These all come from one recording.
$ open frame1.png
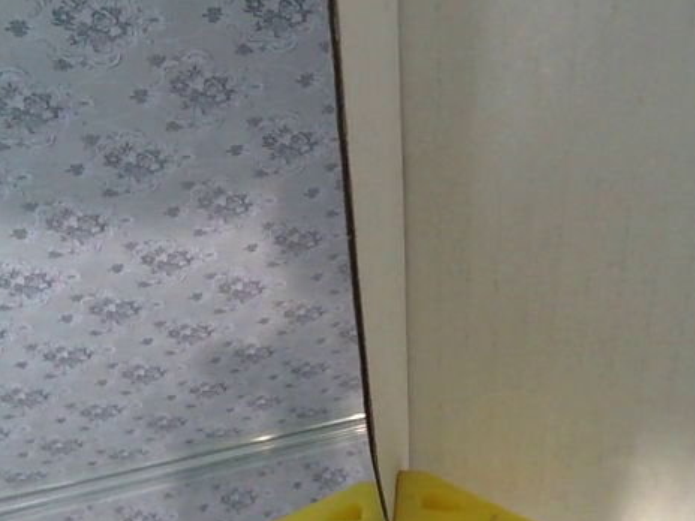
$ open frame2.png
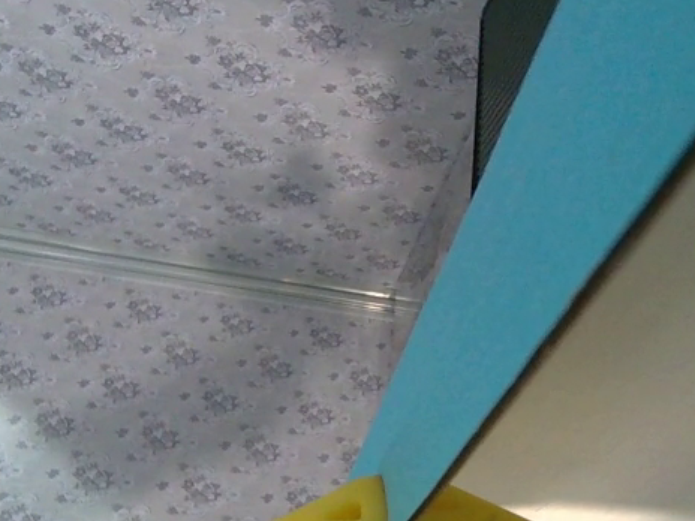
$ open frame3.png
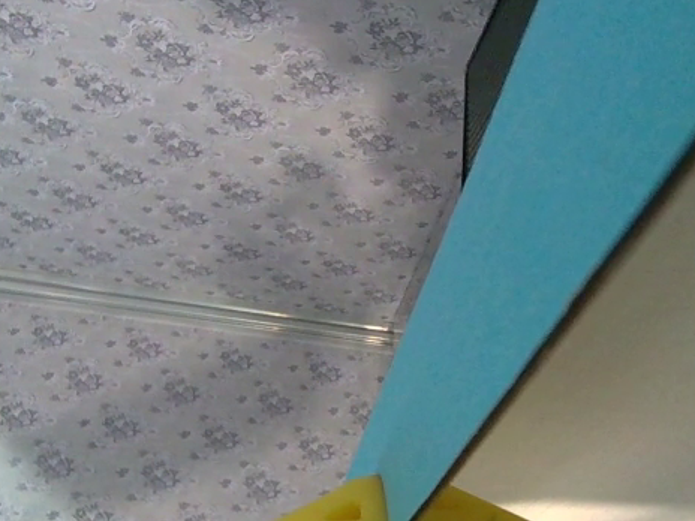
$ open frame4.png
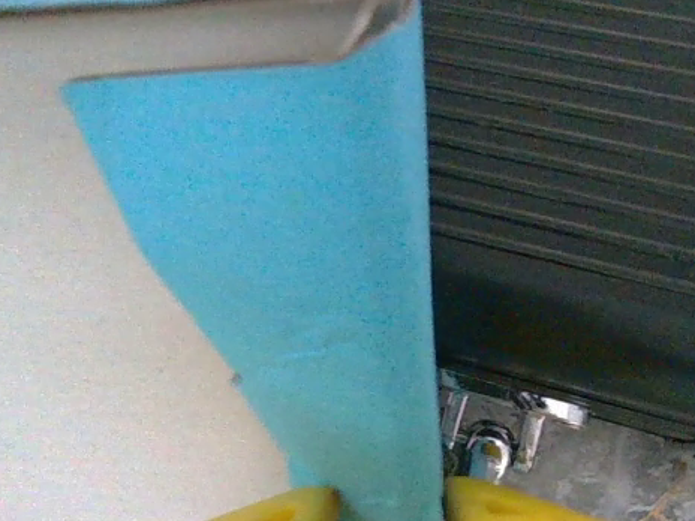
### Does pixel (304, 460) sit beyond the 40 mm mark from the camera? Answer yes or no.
Yes

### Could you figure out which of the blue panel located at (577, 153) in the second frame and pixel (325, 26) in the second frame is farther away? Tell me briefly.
Pixel (325, 26) in the second frame, by depth.

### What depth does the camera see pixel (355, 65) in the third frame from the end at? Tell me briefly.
552 mm from the camera.

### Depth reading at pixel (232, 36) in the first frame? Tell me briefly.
Roughly 453 mm from the viewpoint.

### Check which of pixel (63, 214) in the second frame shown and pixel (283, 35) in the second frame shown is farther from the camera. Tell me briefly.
Pixel (63, 214) in the second frame shown is further.

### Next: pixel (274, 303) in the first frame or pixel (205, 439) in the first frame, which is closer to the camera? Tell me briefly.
Pixel (274, 303) in the first frame, by the look of it.

